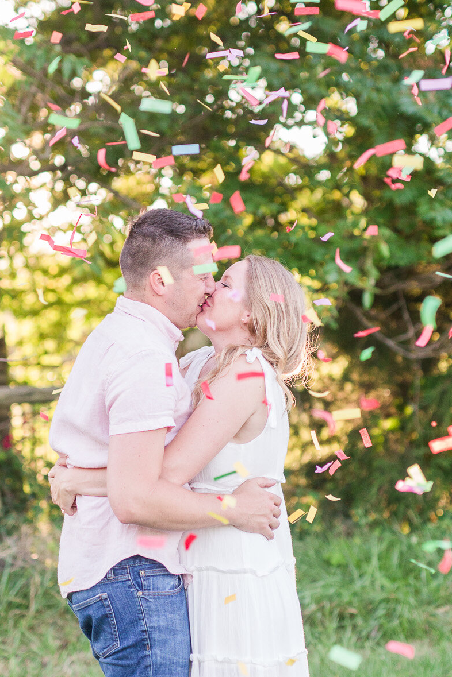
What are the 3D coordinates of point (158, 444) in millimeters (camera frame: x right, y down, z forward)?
(-158, 250, 2122)

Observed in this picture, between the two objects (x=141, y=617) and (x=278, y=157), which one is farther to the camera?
(x=278, y=157)

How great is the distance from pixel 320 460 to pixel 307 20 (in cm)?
361

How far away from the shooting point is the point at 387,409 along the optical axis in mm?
7147

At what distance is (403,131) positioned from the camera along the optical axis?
5401 millimetres

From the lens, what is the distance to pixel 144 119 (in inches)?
225

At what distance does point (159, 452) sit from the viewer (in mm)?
2125

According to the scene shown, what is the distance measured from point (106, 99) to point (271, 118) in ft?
3.31

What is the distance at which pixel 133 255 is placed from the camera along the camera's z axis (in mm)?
2372

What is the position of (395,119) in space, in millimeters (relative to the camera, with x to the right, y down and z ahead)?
(1006, -1288, 5420)

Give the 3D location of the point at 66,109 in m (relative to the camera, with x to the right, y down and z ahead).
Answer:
(-0.96, -1.38, 5.68)

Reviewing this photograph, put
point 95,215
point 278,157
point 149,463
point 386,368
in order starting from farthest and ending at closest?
point 386,368 > point 278,157 > point 95,215 > point 149,463

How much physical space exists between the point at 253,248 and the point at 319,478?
2.71 m

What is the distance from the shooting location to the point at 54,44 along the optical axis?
17.2 feet

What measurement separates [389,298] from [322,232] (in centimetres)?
195

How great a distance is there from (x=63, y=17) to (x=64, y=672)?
392cm

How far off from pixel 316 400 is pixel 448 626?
2.46m

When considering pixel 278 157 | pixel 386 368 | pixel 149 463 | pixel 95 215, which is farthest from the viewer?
pixel 386 368

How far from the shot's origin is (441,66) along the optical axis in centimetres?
530

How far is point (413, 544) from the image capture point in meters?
6.00

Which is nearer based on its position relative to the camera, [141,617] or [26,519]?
[141,617]

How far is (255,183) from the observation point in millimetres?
5876

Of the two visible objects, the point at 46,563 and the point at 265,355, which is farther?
the point at 46,563
